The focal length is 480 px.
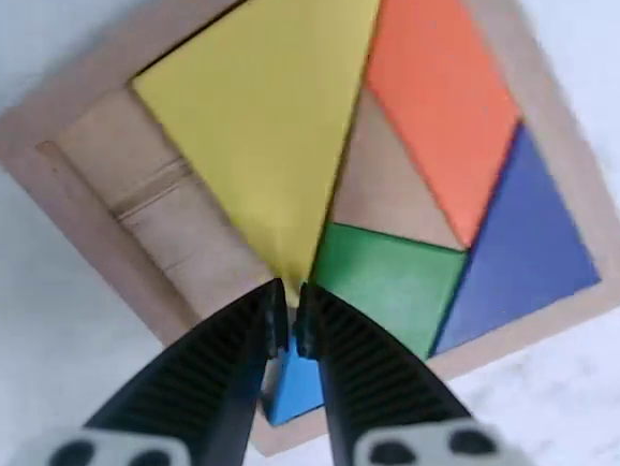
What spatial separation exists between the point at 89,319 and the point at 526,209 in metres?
0.133

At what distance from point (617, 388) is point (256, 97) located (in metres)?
0.142

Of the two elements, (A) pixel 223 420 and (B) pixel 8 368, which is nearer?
(A) pixel 223 420

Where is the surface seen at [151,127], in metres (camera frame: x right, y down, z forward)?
(-0.042, -0.028, 0.128)

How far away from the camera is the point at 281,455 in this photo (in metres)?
0.172

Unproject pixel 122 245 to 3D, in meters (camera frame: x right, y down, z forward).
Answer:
(-0.054, 0.004, 0.140)

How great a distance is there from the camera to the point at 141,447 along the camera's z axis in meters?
0.073

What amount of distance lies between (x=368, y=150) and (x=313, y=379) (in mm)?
75

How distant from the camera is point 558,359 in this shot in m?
0.150

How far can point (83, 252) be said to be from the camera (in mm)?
140

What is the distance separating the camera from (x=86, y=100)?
0.125m

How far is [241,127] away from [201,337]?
0.054 metres

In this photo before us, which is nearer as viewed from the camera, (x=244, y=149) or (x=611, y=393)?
(x=244, y=149)

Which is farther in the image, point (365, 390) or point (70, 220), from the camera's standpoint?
point (70, 220)

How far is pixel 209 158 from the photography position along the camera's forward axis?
0.128 m

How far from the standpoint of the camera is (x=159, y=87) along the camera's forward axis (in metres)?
0.122

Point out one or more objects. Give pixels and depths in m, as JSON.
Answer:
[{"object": "dark blue triangle", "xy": [525, 247], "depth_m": 0.137}, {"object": "green square", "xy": [390, 281], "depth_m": 0.143}]

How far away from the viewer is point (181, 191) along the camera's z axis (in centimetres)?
13.4
